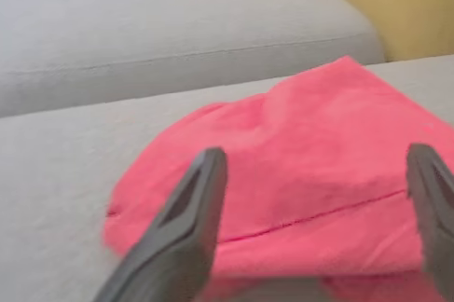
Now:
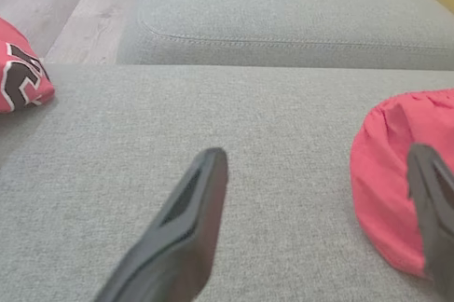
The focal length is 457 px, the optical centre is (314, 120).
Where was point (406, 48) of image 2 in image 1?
[294, 44]
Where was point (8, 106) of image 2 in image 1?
out of view
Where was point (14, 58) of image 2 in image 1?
out of view
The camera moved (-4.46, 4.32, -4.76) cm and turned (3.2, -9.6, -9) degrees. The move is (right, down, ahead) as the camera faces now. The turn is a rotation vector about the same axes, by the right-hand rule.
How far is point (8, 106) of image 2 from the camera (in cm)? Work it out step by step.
Match in image 1: out of view, so can't triangulate
Depth ≈ 30.0 cm
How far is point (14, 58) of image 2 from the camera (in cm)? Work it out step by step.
Match in image 1: out of view, so can't triangulate
Depth ≈ 32.4 cm
